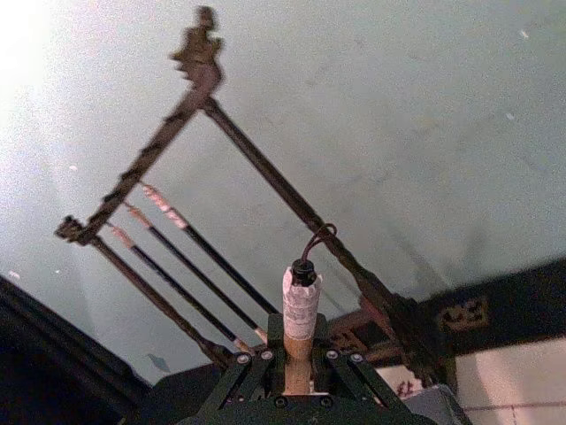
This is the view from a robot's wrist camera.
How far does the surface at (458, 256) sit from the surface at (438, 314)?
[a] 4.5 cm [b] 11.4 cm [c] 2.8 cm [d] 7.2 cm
d
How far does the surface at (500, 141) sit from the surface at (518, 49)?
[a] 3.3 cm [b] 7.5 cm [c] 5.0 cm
b
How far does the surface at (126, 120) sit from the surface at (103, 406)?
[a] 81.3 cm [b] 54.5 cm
a
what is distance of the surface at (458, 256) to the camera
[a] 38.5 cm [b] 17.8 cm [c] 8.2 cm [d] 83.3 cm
a
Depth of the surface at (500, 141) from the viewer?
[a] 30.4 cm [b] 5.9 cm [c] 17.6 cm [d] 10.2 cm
a
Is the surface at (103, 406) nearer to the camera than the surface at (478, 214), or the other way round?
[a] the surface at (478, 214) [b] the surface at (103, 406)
a
